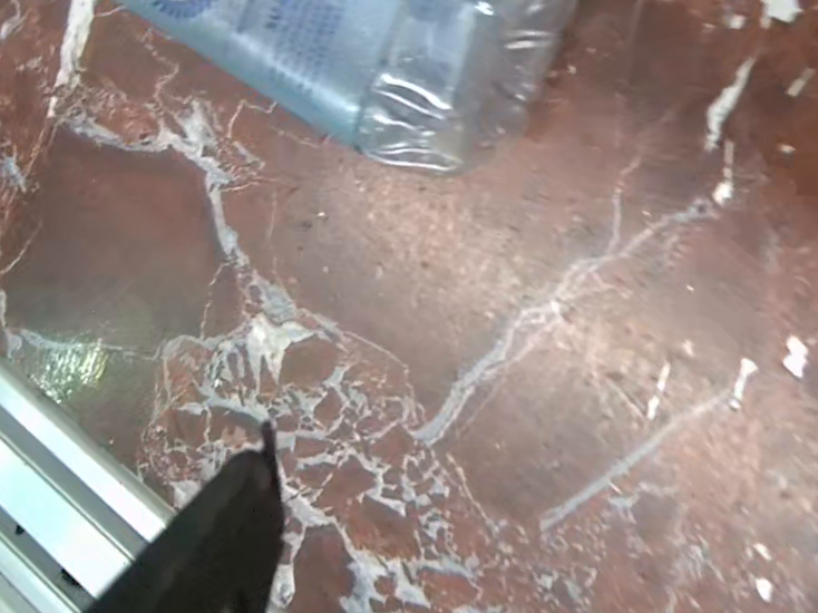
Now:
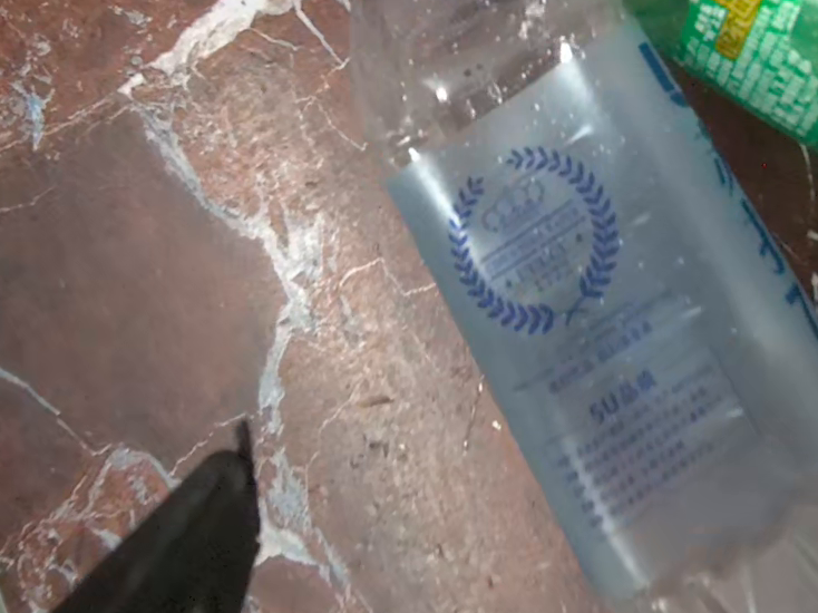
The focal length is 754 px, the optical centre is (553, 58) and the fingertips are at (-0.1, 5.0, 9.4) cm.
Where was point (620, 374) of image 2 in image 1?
out of view
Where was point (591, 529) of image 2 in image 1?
[312, 102]
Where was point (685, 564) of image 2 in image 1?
[370, 77]
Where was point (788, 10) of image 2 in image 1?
out of view
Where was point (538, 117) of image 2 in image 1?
out of view
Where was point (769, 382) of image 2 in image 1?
out of view
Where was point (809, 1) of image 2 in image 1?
out of view
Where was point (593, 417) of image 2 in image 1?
[271, 29]
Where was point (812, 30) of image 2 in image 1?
out of view
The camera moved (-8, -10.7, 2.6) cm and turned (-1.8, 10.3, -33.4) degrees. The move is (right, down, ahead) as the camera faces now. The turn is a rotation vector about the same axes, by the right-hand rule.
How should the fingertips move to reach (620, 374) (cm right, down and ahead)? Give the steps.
Same point in image 1: out of view, so can't triangulate
Estimated depth ≈ 12.4 cm
Right of the camera ≈ 1.1 cm
Down from the camera ≈ 4.9 cm
From the fingertips = (right, down, depth) − fingertips = (1.1, 4.9, 12.4) − (-0.1, 5.0, 9.4) = (1.2, -0.1, 3.0) cm
Between the fingers? no
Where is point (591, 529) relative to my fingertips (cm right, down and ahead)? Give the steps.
Same point in image 1: (312, 102)
Lens distortion: small
Corrected for the turn = (312, 102) rotated by (1.8, -10.3, 33.4) degrees = (183, -109)
Shift in y = -109 − 529 = -638 px
Pixels from centre = -109 − 58 = -167 px
Depth = (focal length × move down − pixels from centre × move ahead) / shift = (754 × (-10.7) − (-167) × 2.6) / (-638) = (-8067.8 − (-434.2)) / (-638) = -7633.6 / (-638) = 12.0 cm
Right of the camera ≈ 0.6 cm
Down from the camera ≈ 7.0 cm
From the fingertips = (right, down, depth) − fingertips = (0.6, 7.0, 12.0) − (-0.1, 5.0, 9.4) = (0.7, 2.0, 2.6) cm
Between the fingers? no
